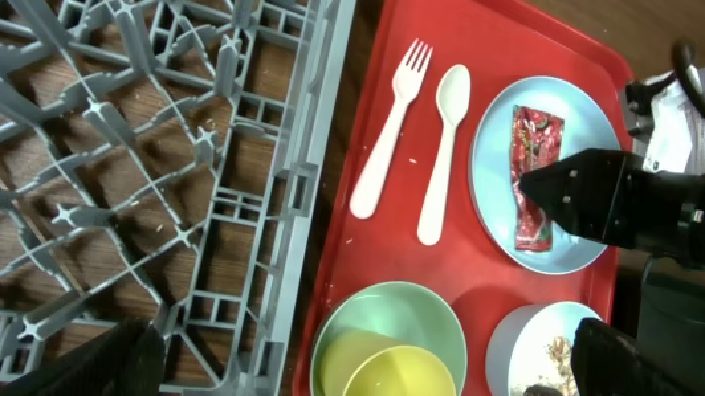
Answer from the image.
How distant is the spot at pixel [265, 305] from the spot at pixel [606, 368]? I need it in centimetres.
20.5cm.
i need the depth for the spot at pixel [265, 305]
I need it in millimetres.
257mm.
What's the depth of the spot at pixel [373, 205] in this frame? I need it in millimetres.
344mm.
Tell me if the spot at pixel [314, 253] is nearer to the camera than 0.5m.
Yes.
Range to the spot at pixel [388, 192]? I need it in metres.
0.354m.
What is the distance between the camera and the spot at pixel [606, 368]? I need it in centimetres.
8.0cm.
